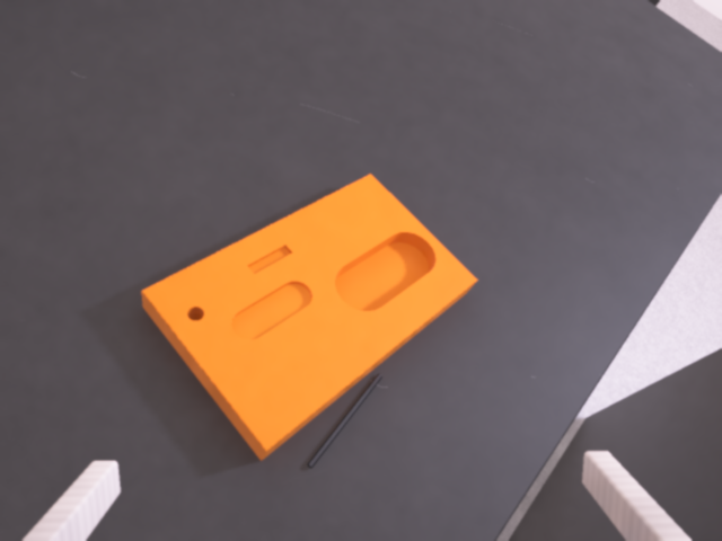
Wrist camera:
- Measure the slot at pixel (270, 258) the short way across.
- roughly 8mm
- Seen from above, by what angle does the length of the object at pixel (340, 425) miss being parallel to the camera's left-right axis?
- roughly 54°
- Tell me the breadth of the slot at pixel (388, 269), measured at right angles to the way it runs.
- roughly 42mm
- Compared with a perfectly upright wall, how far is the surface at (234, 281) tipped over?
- roughly 90°
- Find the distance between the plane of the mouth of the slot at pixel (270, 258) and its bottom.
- roughly 4mm
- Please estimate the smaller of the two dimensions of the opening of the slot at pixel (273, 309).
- roughly 22mm
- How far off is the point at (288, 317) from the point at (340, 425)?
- roughly 79mm
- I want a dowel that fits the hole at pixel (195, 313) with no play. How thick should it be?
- roughly 10mm
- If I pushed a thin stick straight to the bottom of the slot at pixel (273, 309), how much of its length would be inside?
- roughly 4mm
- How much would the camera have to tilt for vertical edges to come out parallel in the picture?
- roughly 52°
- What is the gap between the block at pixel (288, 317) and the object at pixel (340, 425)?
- roughly 5mm
